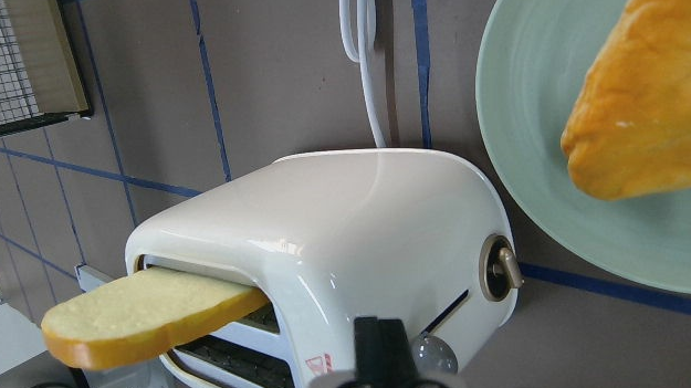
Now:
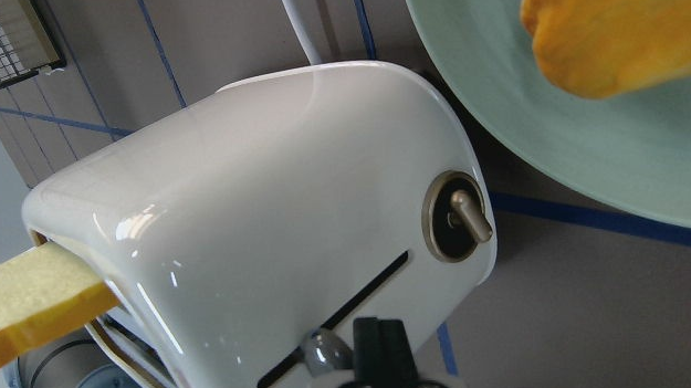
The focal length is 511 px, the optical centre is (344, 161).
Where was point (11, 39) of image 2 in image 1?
[33, 82]
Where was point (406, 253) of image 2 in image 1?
[467, 291]
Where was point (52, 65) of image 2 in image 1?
[81, 114]
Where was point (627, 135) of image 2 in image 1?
[618, 225]
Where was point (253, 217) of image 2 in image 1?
[385, 256]
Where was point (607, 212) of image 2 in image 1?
[597, 279]
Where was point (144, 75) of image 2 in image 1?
[187, 136]
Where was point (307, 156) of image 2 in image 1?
[412, 218]
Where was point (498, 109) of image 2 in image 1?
[532, 200]
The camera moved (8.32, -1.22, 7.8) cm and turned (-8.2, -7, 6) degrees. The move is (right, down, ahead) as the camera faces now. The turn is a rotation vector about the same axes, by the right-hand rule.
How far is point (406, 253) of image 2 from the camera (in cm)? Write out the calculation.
Match in image 1: (467, 291)
Lens distortion: small
With the camera's turn undone = (467, 291) rotated by (8.2, 7, -6) degrees = (541, 202)
Shift in x = 541 − 406 = 135 px
Pixels from centre = 541 − 344 = 197 px
Depth = (focal length × move right − pixels from centre × move ahead) / shift = (511 × 8.32 − 197 × 7.8) / 135 = (4251.52 − 1536.6) / 135 = 2714.92 / 135 = 20.1 cm
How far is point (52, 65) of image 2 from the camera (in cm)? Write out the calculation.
Match in image 1: (81, 114)
Lens distortion: small
With the camera's turn undone = (81, 114) rotated by (8.2, 7, -6) degrees = (144, 67)
Shift in x = 144 − 52 = 92 px
Pixels from centre = 144 − 344 = -200 px
Depth = (focal length × move right − pixels from centre × move ahead) / shift = (511 × 8.32 − (-200) × 7.8) / 92 = (4251.52 − (-1560)) / 92 = 5811.52 / 92 = 63.2 cm
